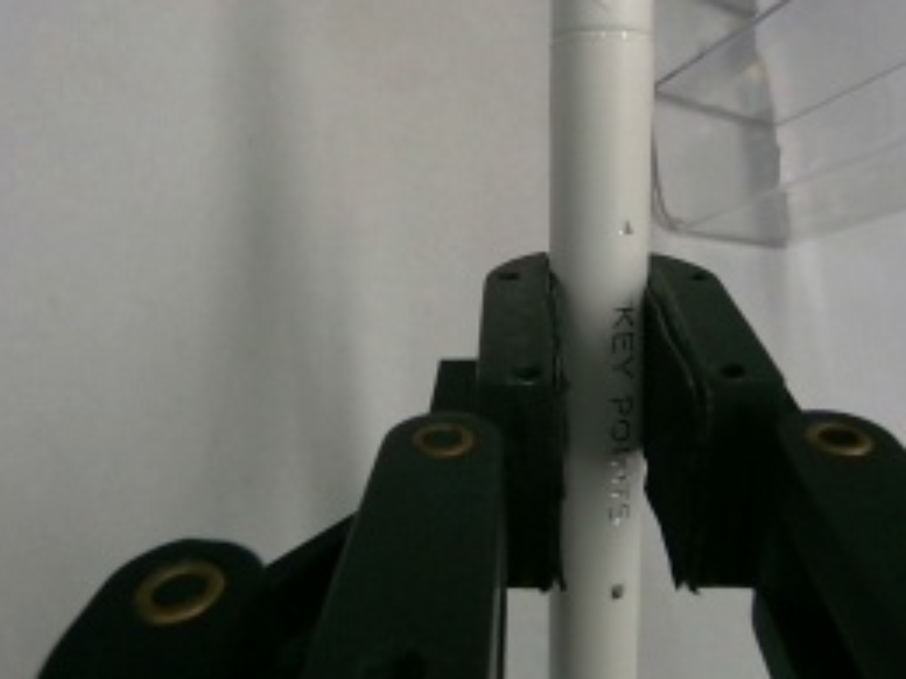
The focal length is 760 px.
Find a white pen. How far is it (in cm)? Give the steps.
Position in the image: (599, 61)
Endpoints: (554, 269), (645, 269)
Size in pixels = 645 - 554 = 91 px
Actual size: about 1.0 cm
Distance = focal length * actual size / size in pixels = 760 * 1.0 / 91 = 8.4 cm
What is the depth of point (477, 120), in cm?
19.3
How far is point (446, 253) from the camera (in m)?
0.178
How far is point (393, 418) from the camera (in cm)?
16.2
